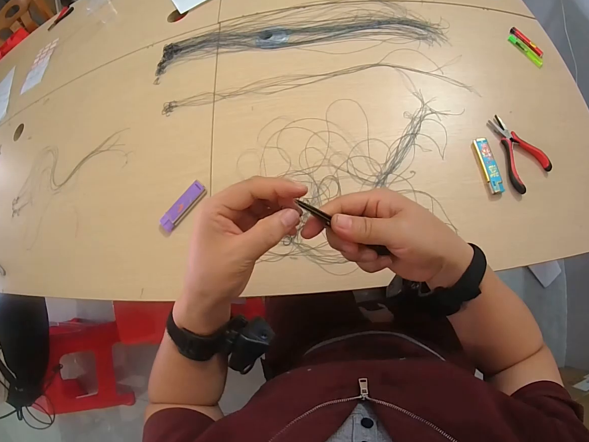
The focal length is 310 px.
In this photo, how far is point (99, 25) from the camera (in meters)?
0.557

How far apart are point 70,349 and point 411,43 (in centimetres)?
127.4

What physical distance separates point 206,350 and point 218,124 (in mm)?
305

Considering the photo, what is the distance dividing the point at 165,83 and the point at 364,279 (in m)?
0.438

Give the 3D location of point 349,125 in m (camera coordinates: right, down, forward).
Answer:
(0.074, -0.127, 0.398)

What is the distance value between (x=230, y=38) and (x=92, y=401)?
4.048 ft

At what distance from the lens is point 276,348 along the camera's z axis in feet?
1.800

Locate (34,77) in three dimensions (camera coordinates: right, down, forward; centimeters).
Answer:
(-71.1, -41.1, 56.0)

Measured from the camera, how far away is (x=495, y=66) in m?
0.388

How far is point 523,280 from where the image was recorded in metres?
0.869

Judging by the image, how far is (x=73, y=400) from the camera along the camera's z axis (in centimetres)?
74.1

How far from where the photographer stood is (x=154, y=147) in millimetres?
427

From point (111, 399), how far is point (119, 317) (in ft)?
1.855

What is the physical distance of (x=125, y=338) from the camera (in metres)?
0.643

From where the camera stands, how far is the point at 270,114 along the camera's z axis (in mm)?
414

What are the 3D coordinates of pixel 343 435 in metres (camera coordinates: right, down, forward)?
(0.041, 0.168, 0.200)

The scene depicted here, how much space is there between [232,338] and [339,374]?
112 mm

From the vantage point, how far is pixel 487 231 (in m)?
0.342
